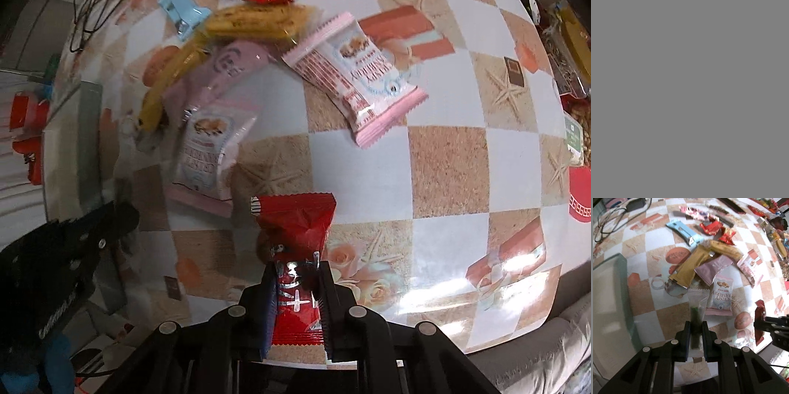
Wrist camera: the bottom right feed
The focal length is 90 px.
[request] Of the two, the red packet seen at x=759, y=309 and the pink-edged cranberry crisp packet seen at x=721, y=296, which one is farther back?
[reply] pink-edged cranberry crisp packet
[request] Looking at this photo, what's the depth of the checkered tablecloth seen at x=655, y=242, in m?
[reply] 0.175
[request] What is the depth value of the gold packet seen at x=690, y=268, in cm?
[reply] 17.0
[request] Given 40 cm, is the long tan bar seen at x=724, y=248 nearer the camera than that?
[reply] yes
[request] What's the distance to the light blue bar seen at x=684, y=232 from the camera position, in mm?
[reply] 172
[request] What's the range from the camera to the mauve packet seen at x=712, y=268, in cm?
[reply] 17.5
